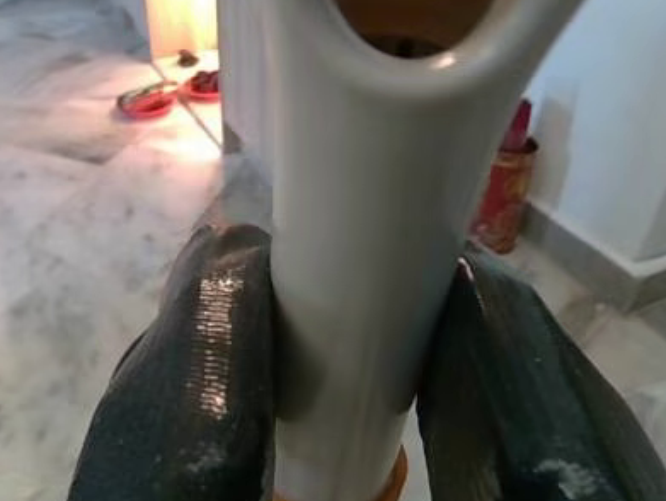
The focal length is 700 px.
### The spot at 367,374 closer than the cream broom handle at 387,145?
No.

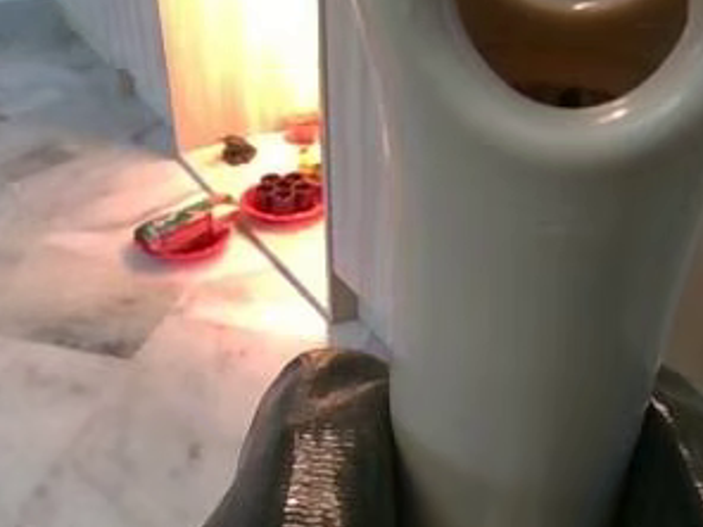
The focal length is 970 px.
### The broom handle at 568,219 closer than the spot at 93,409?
Yes.

